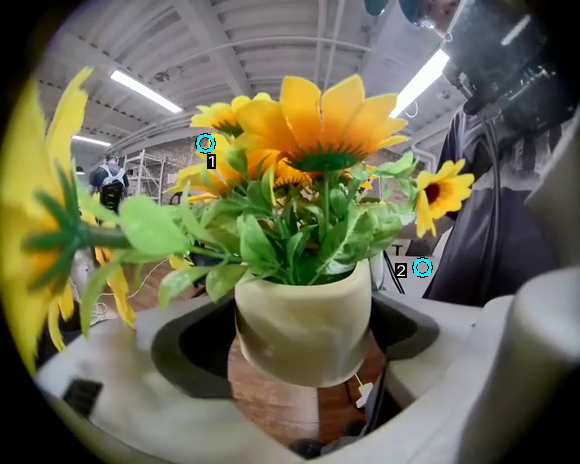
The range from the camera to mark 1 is 2.0 meters.
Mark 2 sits 0.8 meters from the camera.
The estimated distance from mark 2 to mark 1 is 3.5 meters.
